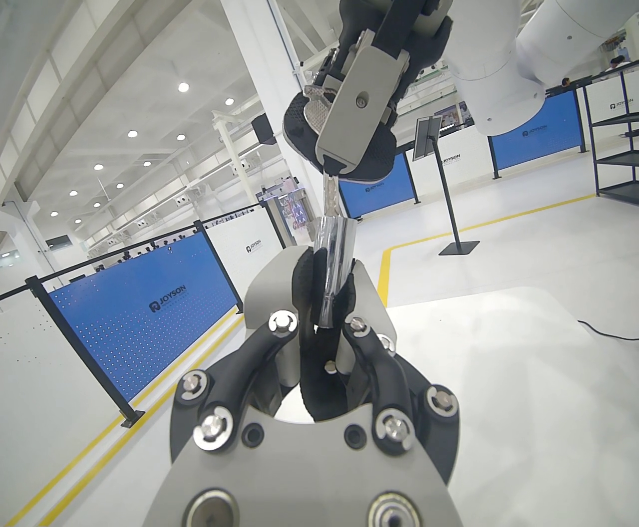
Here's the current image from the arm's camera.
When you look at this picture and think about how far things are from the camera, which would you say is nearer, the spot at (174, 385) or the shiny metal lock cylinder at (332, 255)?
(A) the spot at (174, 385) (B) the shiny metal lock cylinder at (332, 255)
(B) the shiny metal lock cylinder at (332, 255)
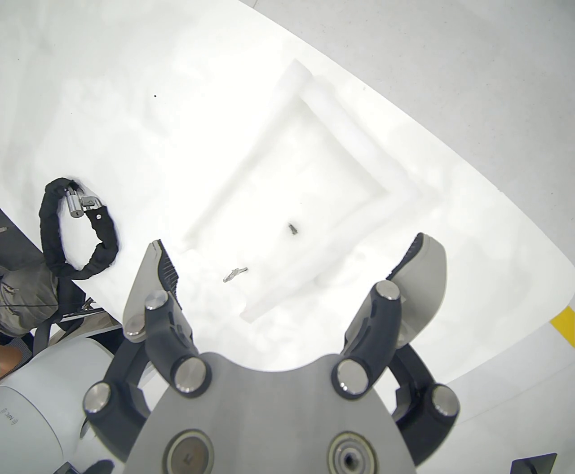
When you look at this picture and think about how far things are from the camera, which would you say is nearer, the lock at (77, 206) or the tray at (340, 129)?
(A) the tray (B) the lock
(A) the tray
